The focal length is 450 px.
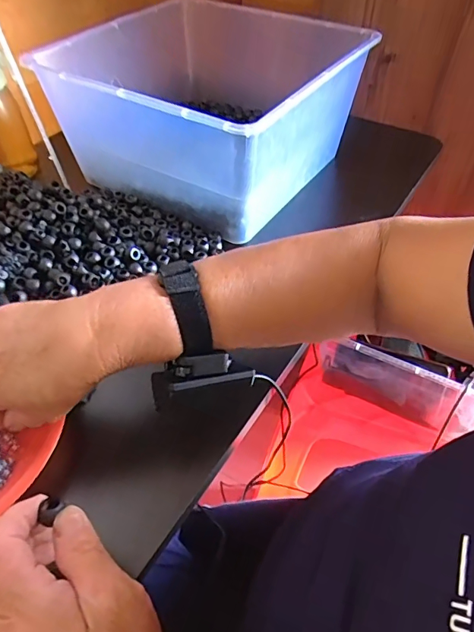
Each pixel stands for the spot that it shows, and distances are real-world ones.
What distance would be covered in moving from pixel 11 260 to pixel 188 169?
198mm

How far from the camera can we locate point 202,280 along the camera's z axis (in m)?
0.304

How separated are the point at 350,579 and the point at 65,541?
0.181 m

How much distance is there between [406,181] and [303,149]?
0.315 metres

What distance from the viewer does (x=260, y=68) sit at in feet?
2.266

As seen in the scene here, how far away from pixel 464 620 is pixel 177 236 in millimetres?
413

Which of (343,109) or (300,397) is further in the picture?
(300,397)

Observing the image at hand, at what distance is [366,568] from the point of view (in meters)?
0.278

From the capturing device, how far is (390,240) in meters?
0.302

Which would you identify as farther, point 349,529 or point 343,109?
point 343,109

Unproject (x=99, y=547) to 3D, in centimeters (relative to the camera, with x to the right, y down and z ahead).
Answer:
(-7.3, 12.3, 23.4)

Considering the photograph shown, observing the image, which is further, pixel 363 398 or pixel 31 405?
pixel 363 398

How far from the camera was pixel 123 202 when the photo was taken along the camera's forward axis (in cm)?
53.2

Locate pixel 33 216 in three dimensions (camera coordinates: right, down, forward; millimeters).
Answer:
(-211, -103, 472)

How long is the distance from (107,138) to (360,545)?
0.458 m

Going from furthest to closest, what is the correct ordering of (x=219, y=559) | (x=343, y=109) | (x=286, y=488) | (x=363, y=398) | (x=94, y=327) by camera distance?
(x=286, y=488) > (x=363, y=398) > (x=343, y=109) > (x=219, y=559) > (x=94, y=327)

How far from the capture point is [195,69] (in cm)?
73.4

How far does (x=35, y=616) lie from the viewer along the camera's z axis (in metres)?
0.200

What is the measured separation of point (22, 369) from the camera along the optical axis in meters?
0.278

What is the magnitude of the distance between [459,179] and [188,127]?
55.2cm

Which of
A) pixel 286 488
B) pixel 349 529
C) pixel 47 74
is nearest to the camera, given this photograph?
pixel 349 529

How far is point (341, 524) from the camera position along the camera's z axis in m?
0.335

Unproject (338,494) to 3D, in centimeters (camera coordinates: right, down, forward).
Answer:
(8.7, 15.3, 37.8)
